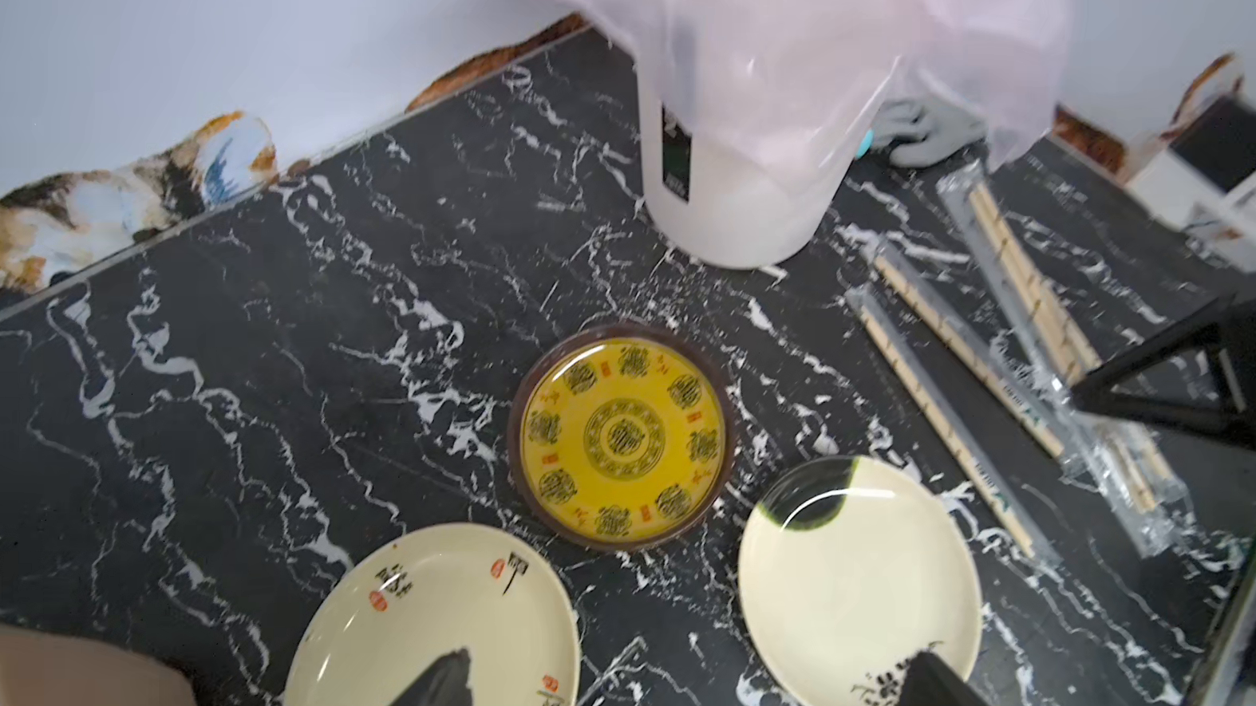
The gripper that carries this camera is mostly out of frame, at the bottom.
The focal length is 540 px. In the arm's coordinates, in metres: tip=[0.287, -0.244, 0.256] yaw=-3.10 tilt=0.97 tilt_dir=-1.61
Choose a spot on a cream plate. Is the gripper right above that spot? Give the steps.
Cream plate: pixel (406, 600)
Going straight down, the gripper lands at: (646, 691)
Gap right in the image ≈ -0.138 m
Gap up in the image ≈ 0.043 m
Image right, in the arm's axes = (cos(yaw), sin(yaw)) = (cos(-3.10), sin(-3.10)) = (-0.999, -0.042)
Image up, in the arm's axes = (-sin(yaw), cos(yaw)) = (0.042, -0.999)
Move = gap right · image right + gap up · image up = -0.138 · (-0.999, -0.042) + 0.043 · (0.042, -0.999) = (0.140, -0.037) m
New position = tip + move = (0.287, -0.244) + (0.140, -0.037) = (0.427, -0.281) m
Length of the move = √(0.140² + (-0.037)²) = 0.145 m
Lined up (within 0.02 m)? 0.145 ≥ 0.02, so no
